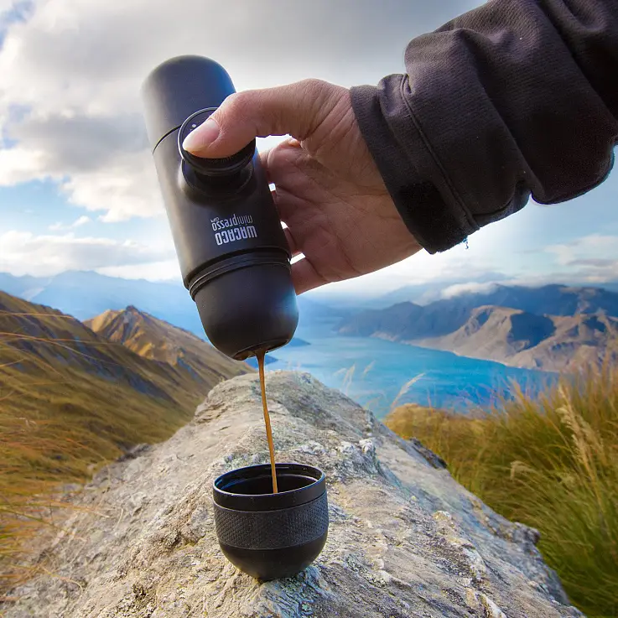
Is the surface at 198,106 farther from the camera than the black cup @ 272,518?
Yes

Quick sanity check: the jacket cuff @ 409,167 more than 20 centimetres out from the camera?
Yes

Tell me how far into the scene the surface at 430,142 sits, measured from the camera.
About 51.7 centimetres

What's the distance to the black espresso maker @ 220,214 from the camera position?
About 50.7 centimetres

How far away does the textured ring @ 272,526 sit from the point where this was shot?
About 42.7 centimetres

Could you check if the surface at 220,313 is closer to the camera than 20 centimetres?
No

